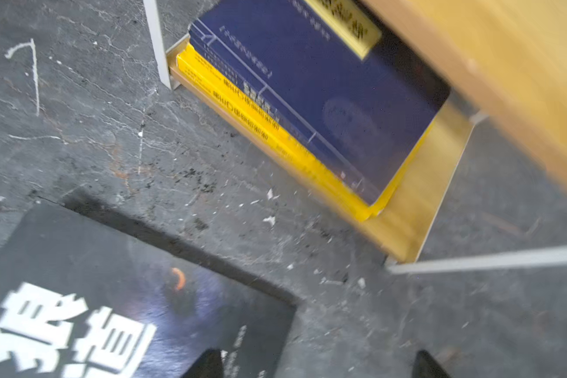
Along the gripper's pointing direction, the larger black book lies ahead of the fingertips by 93 mm.
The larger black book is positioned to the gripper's left.
